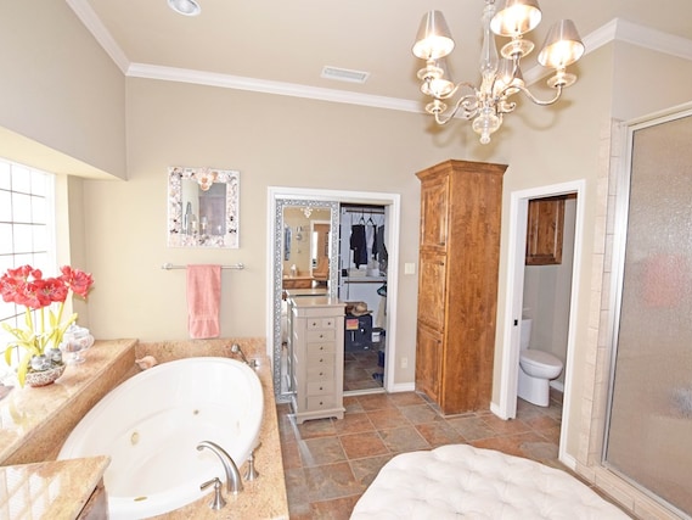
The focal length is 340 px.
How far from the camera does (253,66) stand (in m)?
2.72

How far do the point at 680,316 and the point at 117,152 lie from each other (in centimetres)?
384

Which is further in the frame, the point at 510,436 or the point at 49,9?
the point at 510,436

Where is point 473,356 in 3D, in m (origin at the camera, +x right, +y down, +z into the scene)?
(1.18, 0.89, 3.11)

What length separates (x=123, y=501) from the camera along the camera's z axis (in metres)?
1.34

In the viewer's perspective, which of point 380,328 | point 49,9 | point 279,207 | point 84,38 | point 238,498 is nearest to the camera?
point 238,498

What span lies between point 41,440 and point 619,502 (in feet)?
10.5

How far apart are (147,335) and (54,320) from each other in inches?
31.3

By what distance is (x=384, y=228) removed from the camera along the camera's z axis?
3769mm

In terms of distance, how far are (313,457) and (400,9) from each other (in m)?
3.05

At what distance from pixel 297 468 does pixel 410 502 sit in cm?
116

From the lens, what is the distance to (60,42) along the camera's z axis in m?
1.82

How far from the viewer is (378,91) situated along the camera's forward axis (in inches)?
123

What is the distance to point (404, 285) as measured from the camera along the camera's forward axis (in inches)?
137

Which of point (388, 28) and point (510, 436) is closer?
point (388, 28)

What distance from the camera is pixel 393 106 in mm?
3302

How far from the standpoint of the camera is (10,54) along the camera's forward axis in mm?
1447

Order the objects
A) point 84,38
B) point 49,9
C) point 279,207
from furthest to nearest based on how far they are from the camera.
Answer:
point 279,207
point 84,38
point 49,9

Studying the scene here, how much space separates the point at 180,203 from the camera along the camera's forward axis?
290cm

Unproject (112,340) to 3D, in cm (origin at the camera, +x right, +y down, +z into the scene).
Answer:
(-196, 67, 284)

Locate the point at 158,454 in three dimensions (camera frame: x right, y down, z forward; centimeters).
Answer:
(-129, 135, 234)

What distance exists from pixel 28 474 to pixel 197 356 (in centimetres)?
194

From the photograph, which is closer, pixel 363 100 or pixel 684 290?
pixel 684 290
